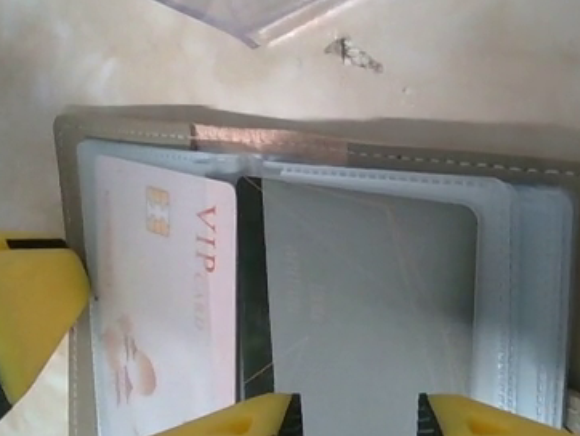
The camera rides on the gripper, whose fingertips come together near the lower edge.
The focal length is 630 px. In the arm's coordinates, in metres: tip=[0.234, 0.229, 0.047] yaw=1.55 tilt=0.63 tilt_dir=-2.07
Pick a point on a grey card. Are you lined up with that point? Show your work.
Grey card: pixel (364, 308)
Where the gripper would land, going straight down: (443, 354)
Offset right in the picture ~ -0.016 m
Offset up in the picture ~ 0.005 m
Picture right, in the arm's axes = (cos(yaw), sin(yaw)) = (cos(1.55), sin(1.55)) = (0.021, 1.000)
Picture up, in the arm's axes = (-sin(yaw), cos(yaw)) = (-1.000, 0.021)
Move = offset right * picture right + offset up * picture up = -0.016 * (0.021, 1.000) + 0.005 * (-1.000, 0.021) = (-0.005, -0.016) m
Goal = tip + move = (0.234, 0.229) + (-0.005, -0.016) = (0.229, 0.213) m
Length of the move = sqrt((-0.005)**2 + (-0.016)**2) = 0.017 m
Lined up (within 0.02 m)? 0.017 < 0.02, so yes
